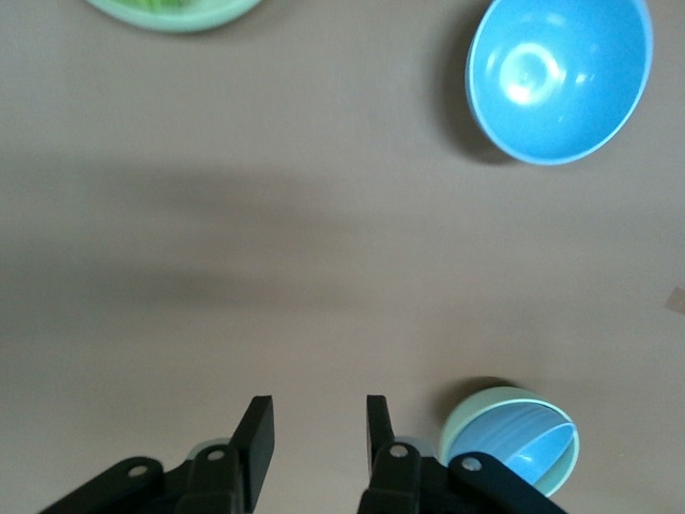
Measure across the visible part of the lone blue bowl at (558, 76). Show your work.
Real span: about 13.7 cm
Opposite edges: (466, 82), (647, 82)
Span in pixels = 647 - 466 = 181 px
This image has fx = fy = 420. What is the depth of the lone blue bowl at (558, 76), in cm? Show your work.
Distance from the camera = focal length * real span / span in pixels = 420 * 13.7 / 181 = 31.8 cm
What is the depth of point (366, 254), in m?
0.380
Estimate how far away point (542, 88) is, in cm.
34.2
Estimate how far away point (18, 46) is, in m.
0.310
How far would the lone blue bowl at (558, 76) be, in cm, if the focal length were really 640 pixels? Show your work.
Distance from the camera = focal length * real span / span in pixels = 640 * 13.7 / 181 = 48.4 cm
